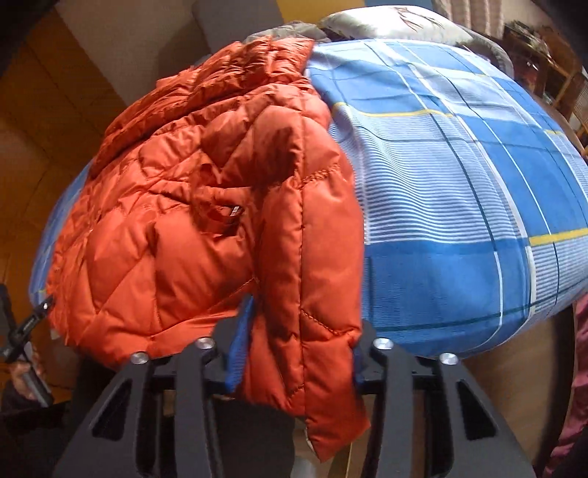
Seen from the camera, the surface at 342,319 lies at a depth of eight centimetres.
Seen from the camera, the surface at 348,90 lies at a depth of twenty-three centimetres.
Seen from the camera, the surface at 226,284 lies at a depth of fourteen centimetres.
